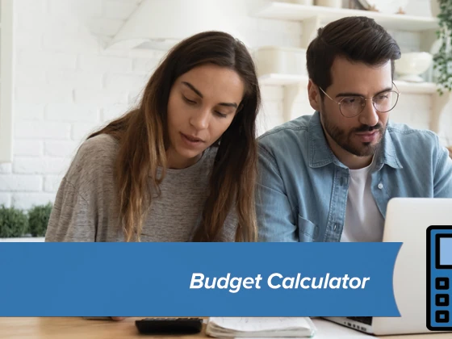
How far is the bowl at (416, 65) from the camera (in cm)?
343.6
